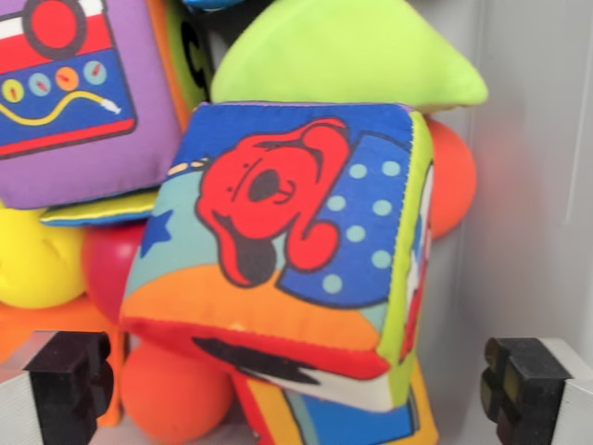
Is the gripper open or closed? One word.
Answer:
Open
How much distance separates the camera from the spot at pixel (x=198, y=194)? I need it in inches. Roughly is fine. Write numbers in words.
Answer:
six inches
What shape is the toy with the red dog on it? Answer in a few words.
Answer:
A cube
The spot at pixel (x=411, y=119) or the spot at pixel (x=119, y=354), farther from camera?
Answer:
the spot at pixel (x=119, y=354)
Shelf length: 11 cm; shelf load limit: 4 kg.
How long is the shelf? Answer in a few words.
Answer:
11 cm
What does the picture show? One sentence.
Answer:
A gripper's two dark-padded fingers are in front of a pile of colourful soft toys and balls, with a fabric cube showing a red dog in the middle.
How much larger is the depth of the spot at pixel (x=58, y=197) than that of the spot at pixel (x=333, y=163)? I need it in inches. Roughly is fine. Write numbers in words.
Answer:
two inches
